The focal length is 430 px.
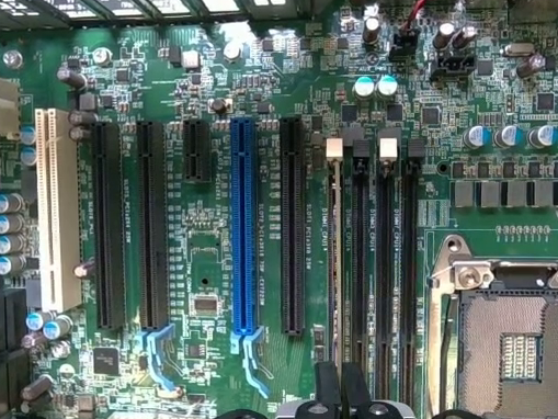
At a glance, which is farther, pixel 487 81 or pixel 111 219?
pixel 111 219

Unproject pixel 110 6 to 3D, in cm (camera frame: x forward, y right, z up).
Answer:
(17.9, -6.8, 8.3)

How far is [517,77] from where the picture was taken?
0.171m

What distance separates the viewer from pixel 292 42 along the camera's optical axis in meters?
0.184

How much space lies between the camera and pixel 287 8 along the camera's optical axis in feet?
0.570

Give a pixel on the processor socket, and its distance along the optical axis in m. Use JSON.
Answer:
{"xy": [525, 342], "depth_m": 0.173}

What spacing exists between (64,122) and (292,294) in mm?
121

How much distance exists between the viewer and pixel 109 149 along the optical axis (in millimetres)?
189

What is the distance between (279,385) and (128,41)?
0.166 meters

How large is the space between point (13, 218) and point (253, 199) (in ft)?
0.360

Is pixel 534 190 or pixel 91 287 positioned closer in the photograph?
pixel 534 190

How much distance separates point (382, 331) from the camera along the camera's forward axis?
0.181 metres

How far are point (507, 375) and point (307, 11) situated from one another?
0.571 ft

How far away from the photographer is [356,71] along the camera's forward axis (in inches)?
7.10

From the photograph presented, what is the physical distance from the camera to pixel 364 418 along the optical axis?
0.314 ft

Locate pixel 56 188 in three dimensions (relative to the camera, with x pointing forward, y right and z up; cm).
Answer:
(18.5, -9.3, 0.9)

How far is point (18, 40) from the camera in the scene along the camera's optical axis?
7.86 inches

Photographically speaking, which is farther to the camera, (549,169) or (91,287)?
(91,287)
